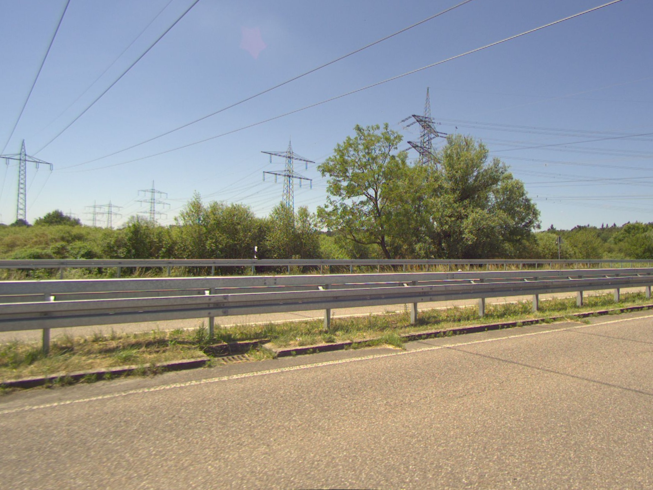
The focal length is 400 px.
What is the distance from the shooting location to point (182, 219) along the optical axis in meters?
27.4

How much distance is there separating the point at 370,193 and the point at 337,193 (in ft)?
11.1

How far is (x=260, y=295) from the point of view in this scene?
6.17 metres

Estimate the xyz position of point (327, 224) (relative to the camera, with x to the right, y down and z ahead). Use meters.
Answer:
(0.10, -1.91, 38.57)

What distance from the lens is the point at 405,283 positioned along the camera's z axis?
7.49 m

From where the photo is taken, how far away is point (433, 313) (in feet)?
27.0

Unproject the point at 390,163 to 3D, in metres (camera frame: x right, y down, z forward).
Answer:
(5.16, -6.28, 32.11)

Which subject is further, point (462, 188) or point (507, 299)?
point (462, 188)

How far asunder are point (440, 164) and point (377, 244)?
10.1 m

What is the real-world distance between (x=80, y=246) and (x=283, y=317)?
76.6 ft

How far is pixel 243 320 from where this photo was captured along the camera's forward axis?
806 centimetres

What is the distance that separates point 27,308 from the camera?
475 cm

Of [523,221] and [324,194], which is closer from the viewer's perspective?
[324,194]

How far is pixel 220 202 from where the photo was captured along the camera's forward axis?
28.3 metres

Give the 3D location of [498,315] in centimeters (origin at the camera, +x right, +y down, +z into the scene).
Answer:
(374, 146, 858)

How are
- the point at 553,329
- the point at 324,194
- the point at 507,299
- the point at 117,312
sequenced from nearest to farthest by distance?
the point at 117,312 < the point at 553,329 < the point at 507,299 < the point at 324,194

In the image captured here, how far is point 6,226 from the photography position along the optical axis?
30.5m

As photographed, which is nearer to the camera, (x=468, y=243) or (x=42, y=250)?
(x=42, y=250)

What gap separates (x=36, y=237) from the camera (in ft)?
85.2

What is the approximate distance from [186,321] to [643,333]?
8.50 m

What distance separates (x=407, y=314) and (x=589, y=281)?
6.13 meters

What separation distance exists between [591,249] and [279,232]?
1753 inches

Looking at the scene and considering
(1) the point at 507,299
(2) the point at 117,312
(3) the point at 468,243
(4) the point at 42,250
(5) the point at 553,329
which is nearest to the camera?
(2) the point at 117,312
